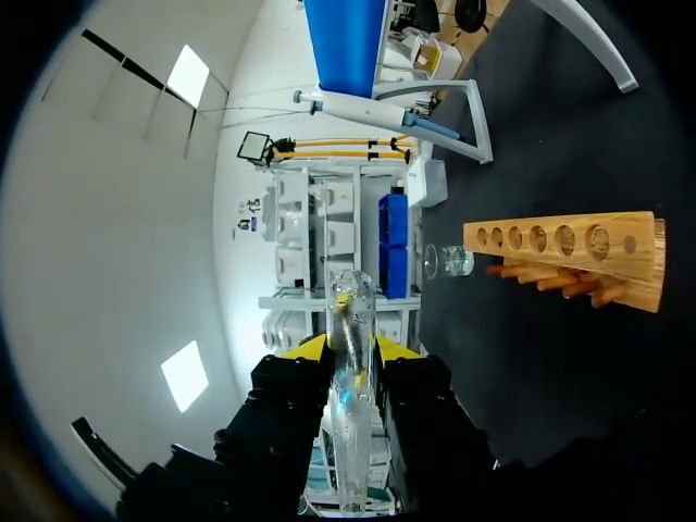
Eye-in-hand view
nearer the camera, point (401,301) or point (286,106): point (401,301)
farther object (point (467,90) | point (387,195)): point (387,195)
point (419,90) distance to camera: 11.8 inches
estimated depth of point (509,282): 10.9 inches
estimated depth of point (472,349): 14.6 inches
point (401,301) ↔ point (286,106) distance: 98.6 inches
